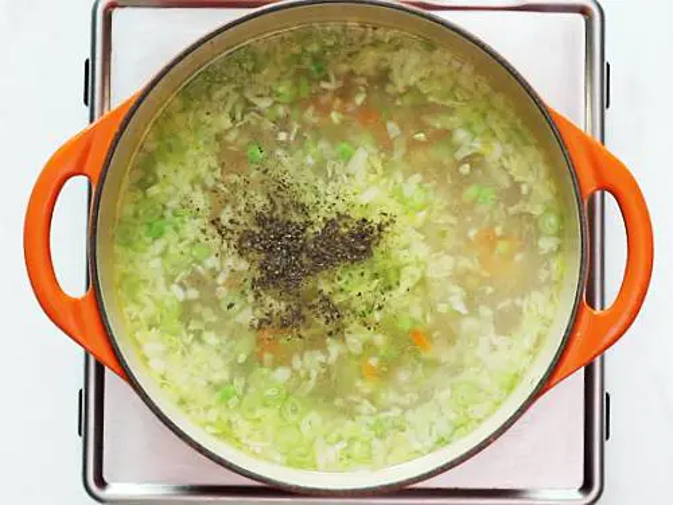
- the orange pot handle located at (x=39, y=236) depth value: 87.0 cm
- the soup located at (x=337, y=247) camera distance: 91.4 cm
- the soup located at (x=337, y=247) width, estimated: 22.4 cm
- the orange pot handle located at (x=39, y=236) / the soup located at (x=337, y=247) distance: 15.1 cm
